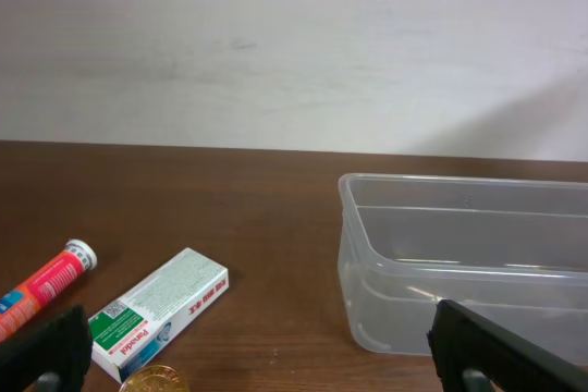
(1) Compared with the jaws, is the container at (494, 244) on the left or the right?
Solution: I'm going with right.
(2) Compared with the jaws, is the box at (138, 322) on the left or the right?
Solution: I'm going with left.
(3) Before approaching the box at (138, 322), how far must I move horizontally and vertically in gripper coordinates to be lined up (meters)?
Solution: The gripper should go 0.095 meters left and 0.131 meters down.
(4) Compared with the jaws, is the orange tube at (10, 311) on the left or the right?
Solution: I'm going with left.
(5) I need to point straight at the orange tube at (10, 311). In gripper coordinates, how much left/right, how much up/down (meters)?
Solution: Move 0.200 meters left and 0.131 meters down.
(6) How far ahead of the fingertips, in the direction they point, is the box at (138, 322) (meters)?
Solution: Still 0.127 meters.
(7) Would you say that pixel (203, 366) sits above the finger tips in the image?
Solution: No.
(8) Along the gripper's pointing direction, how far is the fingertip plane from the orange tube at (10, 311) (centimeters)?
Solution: 13.6 centimeters forward.
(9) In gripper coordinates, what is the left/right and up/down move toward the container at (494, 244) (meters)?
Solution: It's 0.240 meters right and 0.133 meters down.
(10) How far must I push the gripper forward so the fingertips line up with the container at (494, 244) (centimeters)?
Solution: It's 23.6 centimeters.
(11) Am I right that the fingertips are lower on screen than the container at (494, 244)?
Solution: Yes.
